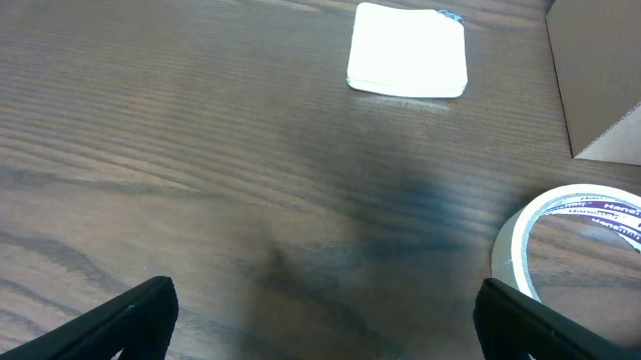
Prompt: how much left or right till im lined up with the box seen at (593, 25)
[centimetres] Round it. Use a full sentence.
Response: The arm's lateral step to align the jaws with the box seen at (593, 25) is 16 centimetres to the right.

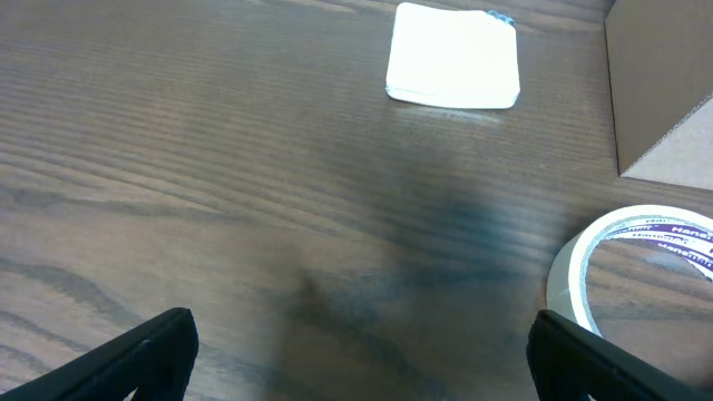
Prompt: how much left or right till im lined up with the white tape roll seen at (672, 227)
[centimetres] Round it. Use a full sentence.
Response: The arm's lateral step to align the jaws with the white tape roll seen at (672, 227) is 14 centimetres to the right.

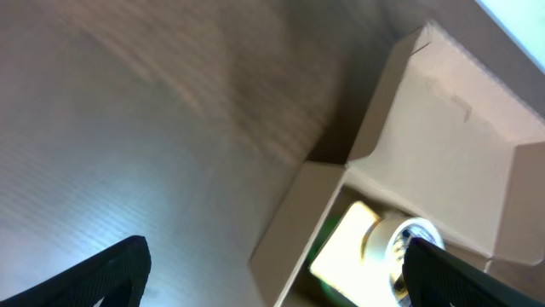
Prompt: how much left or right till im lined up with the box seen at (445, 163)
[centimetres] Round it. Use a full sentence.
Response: The arm's lateral step to align the jaws with the box seen at (445, 163) is 16 centimetres to the right.

